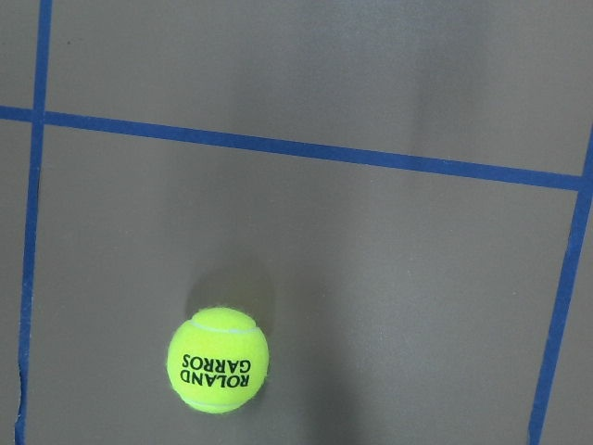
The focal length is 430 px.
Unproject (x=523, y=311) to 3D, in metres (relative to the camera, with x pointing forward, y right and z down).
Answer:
(0.304, 0.162, 0.065)

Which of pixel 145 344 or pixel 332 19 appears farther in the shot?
pixel 145 344

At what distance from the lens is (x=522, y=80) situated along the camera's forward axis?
28.8 centimetres

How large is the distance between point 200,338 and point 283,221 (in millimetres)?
101

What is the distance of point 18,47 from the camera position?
0.33 meters

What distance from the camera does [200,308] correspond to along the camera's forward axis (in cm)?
33.2

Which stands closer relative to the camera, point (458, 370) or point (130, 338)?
point (458, 370)

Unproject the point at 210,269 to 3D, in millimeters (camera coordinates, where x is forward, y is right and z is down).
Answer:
(327, -66, 37)

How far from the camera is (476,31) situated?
0.29 meters

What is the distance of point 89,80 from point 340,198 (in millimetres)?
209

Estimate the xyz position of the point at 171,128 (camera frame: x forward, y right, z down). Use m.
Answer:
(0.319, -0.093, -0.069)

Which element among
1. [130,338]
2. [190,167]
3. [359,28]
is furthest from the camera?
[130,338]

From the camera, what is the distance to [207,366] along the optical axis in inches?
10.51

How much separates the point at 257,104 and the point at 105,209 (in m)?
0.14

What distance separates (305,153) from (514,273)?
0.17 m

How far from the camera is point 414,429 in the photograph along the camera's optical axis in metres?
0.32

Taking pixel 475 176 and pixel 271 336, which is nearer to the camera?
pixel 475 176

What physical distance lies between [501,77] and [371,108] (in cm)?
8.9

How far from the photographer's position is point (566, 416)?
308mm

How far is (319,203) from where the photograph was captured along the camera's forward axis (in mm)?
312

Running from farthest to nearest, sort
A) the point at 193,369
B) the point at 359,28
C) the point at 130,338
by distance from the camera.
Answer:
the point at 130,338, the point at 359,28, the point at 193,369

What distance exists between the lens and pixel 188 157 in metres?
0.32

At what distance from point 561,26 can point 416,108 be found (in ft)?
0.35
